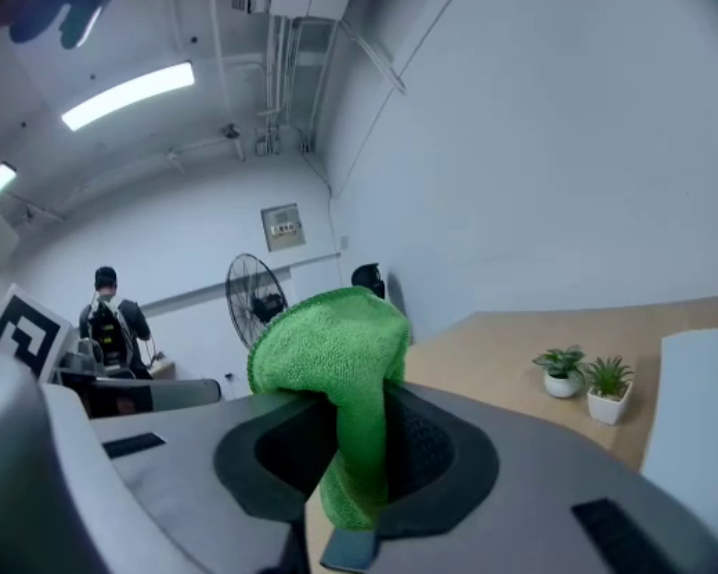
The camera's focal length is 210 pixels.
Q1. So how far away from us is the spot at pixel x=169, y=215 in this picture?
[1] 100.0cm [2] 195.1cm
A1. [2]

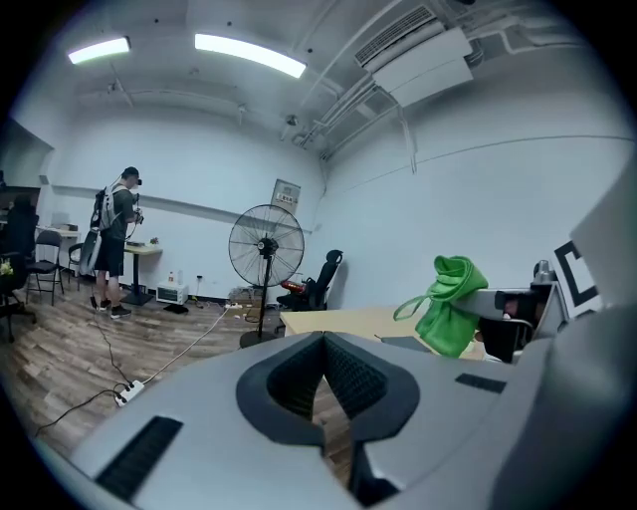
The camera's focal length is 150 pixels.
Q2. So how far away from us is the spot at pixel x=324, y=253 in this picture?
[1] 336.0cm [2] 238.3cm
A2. [2]

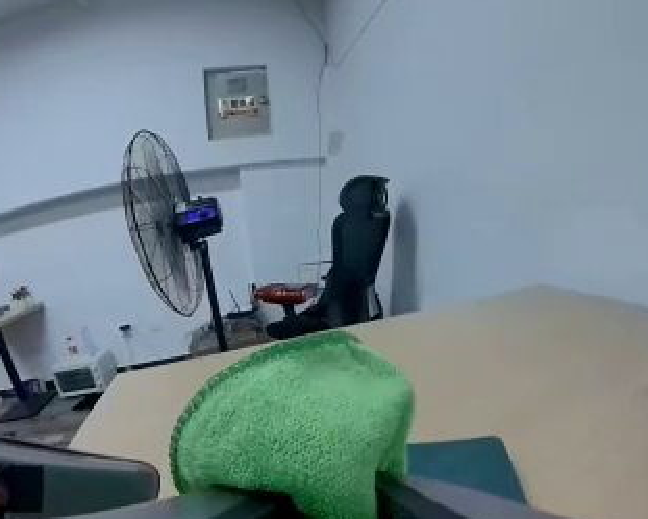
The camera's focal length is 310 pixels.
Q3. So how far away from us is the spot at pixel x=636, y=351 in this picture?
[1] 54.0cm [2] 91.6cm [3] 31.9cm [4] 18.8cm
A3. [3]

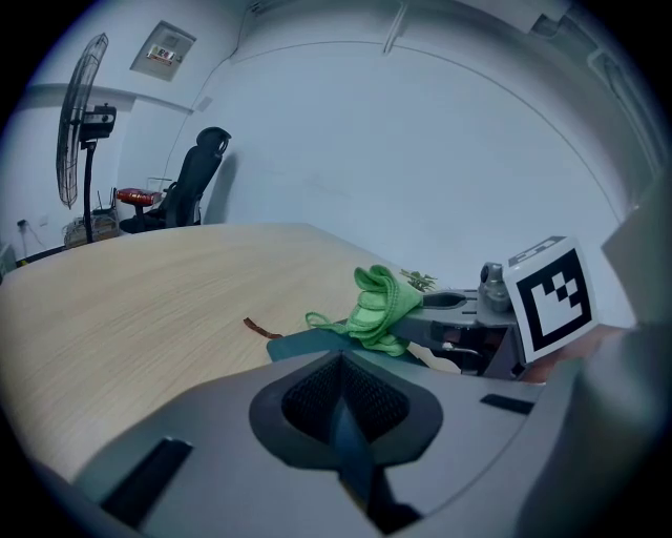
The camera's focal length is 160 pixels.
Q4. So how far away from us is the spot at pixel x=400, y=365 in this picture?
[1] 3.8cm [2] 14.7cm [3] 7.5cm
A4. [3]

